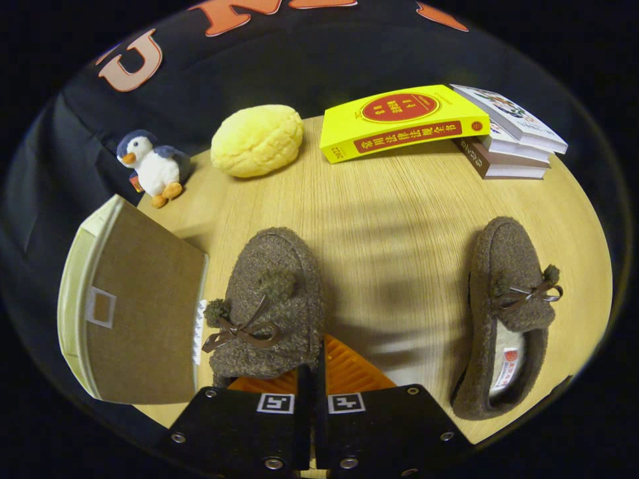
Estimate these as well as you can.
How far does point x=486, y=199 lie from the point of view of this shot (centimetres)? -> ~22.4 centimetres
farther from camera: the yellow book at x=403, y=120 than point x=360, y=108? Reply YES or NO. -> NO
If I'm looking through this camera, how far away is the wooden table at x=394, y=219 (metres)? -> ~0.250 metres
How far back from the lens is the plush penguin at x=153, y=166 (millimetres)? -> ~359 millimetres
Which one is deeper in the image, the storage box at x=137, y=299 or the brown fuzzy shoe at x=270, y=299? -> The storage box
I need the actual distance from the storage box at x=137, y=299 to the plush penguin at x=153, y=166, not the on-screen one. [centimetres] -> ~37.2 centimetres
